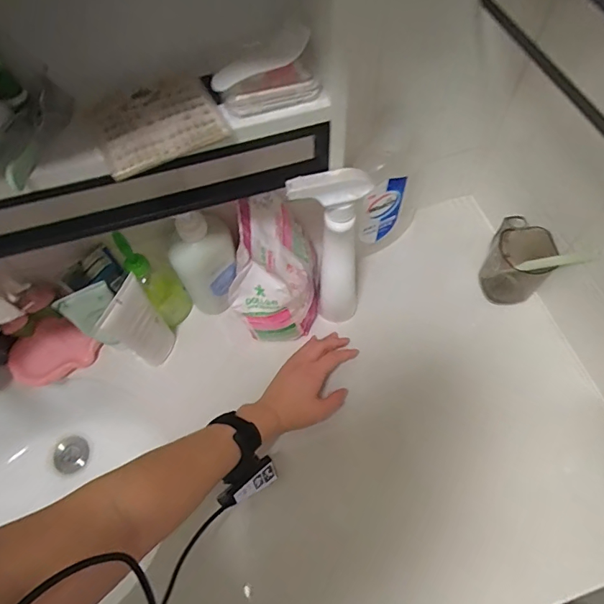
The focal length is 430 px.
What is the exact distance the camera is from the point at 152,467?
37.2cm

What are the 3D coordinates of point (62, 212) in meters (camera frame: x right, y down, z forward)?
(-0.202, -0.075, 0.364)

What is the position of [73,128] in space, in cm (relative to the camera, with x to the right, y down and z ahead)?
(-17.6, -13.4, 33.2)

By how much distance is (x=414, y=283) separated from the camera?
699 millimetres

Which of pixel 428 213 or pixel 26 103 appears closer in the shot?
pixel 26 103

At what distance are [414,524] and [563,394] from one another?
26.5 centimetres

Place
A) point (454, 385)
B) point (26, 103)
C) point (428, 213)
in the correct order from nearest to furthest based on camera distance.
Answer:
point (26, 103), point (454, 385), point (428, 213)

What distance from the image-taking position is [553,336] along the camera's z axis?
2.051 feet

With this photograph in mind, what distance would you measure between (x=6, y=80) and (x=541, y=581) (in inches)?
28.29

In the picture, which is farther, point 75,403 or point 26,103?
point 75,403

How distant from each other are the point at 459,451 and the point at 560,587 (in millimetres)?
176

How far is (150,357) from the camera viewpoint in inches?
23.75

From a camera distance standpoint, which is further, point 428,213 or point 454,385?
point 428,213

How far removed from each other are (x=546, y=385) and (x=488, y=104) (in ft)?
1.27

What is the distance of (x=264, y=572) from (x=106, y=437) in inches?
17.33

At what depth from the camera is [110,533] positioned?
0.34 meters

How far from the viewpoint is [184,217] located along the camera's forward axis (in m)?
0.50

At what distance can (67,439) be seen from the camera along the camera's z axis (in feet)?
2.52

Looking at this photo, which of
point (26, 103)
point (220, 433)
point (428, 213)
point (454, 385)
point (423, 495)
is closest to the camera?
point (26, 103)

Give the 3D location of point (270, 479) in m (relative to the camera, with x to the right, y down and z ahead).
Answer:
(-0.037, 0.212, 0.516)

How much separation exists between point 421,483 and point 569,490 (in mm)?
178

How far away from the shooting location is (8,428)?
70.1cm

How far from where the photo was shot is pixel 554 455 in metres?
0.56
